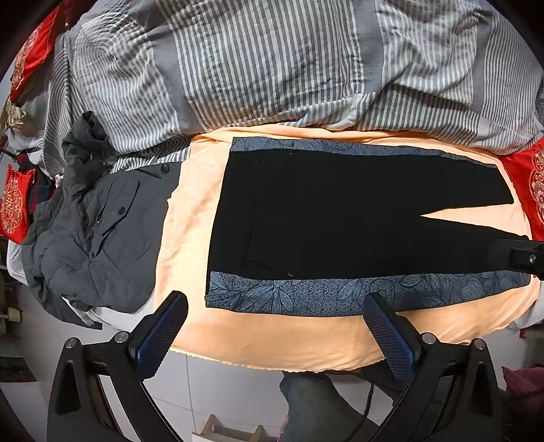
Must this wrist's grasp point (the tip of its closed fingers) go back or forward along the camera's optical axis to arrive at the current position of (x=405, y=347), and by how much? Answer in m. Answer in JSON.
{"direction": "back", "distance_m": 0.071}

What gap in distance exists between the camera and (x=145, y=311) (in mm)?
359

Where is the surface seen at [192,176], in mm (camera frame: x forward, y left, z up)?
(420, 173, 118)

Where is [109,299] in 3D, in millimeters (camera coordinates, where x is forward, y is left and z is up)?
(337, 355, -149)

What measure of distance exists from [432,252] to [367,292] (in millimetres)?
154

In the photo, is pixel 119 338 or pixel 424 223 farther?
pixel 424 223

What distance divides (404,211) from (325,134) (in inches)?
9.54

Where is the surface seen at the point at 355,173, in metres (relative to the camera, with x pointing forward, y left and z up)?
(0.393, -0.169, 0.118)

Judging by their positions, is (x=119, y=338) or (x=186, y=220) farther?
(x=186, y=220)

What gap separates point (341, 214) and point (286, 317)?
0.20 m

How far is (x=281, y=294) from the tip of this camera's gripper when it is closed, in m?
0.19

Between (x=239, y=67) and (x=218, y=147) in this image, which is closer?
(x=239, y=67)

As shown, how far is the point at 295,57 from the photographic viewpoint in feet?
0.97

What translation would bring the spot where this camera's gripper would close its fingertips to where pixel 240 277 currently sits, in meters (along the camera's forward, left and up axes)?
(0.191, 0.049, -0.038)

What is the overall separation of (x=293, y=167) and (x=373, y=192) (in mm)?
168

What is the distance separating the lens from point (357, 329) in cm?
31.6

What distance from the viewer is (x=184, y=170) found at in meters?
0.43

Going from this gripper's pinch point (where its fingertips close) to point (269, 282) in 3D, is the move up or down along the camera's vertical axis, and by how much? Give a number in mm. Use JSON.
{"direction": "down", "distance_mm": 46}

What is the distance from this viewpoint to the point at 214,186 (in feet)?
1.34

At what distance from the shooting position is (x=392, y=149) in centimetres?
40.7

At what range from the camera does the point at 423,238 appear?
316 mm

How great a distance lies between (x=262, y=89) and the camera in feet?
1.17

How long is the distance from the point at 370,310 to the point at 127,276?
0.45 m

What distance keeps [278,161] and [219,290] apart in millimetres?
271

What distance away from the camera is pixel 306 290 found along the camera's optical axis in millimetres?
314
